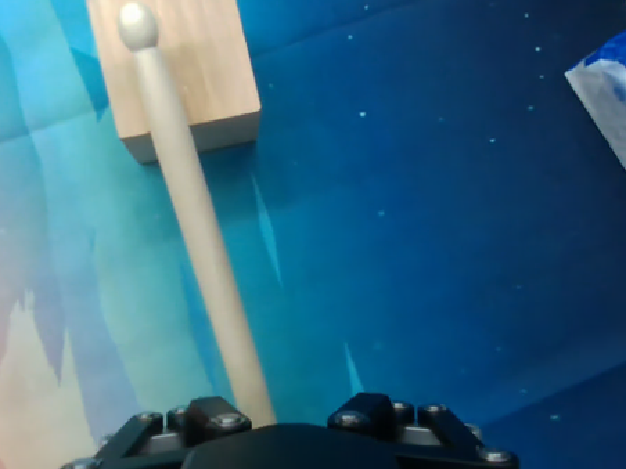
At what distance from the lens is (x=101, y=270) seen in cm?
29.6

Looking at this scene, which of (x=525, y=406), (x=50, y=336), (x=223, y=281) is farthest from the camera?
(x=525, y=406)

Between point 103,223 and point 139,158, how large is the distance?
0.123 ft

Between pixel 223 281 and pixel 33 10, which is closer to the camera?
pixel 223 281

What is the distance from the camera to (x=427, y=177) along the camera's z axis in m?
0.32

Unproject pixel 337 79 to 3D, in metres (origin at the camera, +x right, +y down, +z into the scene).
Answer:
(0.012, -0.078, 0.316)

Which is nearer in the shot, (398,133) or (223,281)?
(223,281)

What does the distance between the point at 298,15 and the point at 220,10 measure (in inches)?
2.86

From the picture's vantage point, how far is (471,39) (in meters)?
0.33

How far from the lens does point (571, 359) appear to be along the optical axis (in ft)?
1.04

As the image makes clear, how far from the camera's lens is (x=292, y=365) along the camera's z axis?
0.30 metres

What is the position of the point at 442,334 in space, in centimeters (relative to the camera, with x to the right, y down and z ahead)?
(6.4, 4.9, 31.1)

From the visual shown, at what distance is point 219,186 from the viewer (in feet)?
1.00

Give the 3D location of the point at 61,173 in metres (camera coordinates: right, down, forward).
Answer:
(-0.120, -0.029, 0.298)

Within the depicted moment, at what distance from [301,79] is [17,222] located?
0.15m

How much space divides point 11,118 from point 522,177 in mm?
254

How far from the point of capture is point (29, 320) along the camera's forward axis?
29.1 centimetres

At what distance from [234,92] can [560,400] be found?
217 millimetres

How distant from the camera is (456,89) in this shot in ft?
1.06

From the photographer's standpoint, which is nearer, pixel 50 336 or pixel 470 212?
pixel 50 336

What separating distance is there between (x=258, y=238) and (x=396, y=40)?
0.406 feet

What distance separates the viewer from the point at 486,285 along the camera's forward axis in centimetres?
31.5

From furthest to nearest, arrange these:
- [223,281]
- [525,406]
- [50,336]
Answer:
1. [525,406]
2. [50,336]
3. [223,281]
